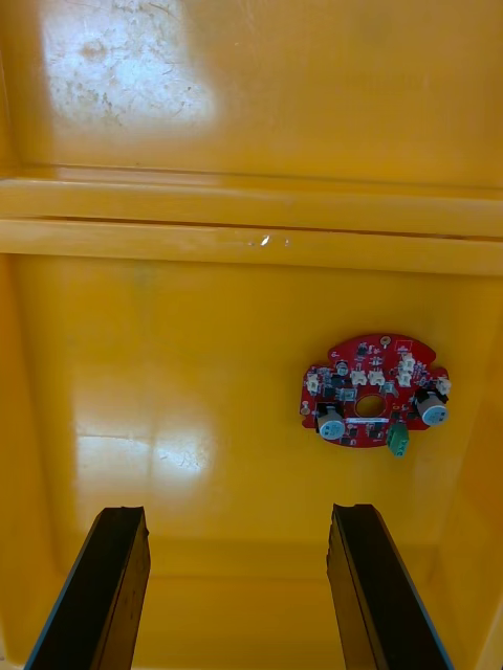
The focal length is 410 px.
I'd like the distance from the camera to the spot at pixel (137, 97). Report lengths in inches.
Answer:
The camera sees the spot at pixel (137, 97) at a depth of 8.4 in.
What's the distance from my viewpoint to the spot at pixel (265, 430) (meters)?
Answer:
The spot at pixel (265, 430) lies at roughly 0.282 m from the camera.
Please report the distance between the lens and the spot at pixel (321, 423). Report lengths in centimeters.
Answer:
The spot at pixel (321, 423) appears at a camera distance of 25.9 cm.
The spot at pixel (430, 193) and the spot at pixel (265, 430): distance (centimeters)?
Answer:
The estimated distance from the spot at pixel (265, 430) to the spot at pixel (430, 193) is 17.8 cm.
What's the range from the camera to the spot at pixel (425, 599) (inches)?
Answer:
The range from the camera to the spot at pixel (425, 599) is 13.1 in.
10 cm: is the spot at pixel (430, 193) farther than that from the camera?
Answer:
yes
